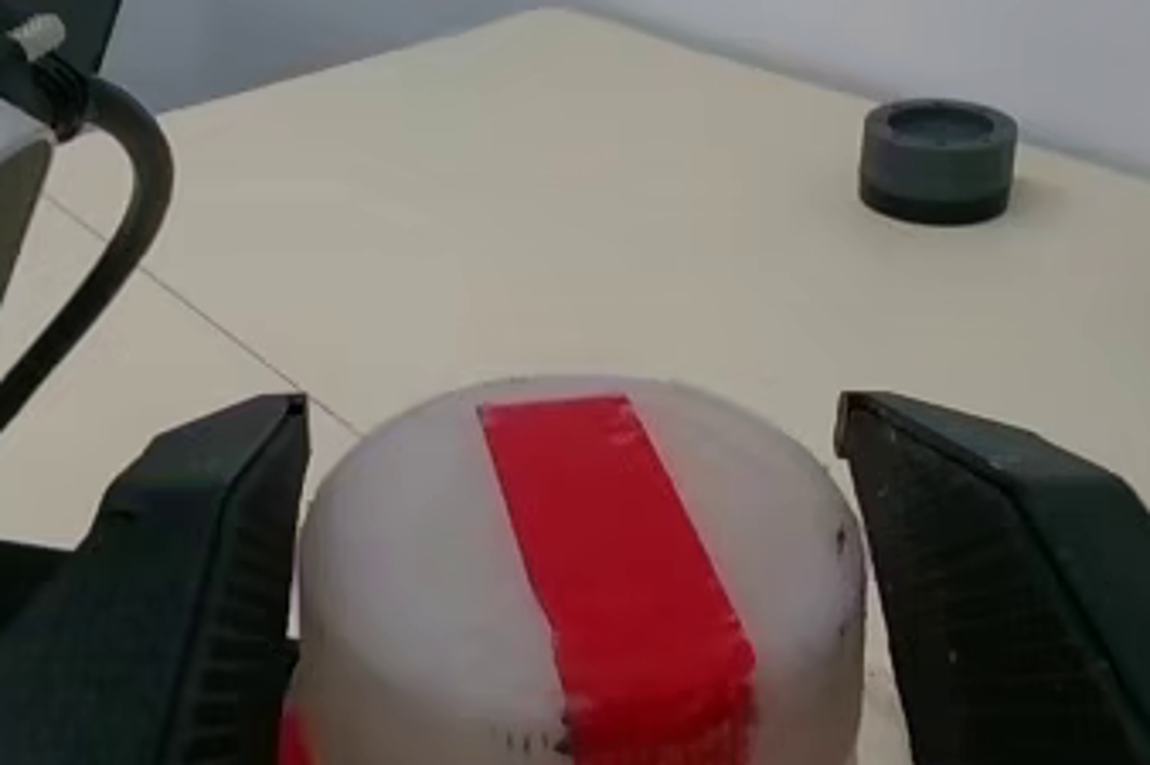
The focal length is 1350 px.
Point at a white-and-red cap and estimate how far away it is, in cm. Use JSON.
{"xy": [583, 668], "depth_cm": 7.8}
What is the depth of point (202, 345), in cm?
50.4
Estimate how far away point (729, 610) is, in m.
0.083
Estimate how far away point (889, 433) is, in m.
0.090
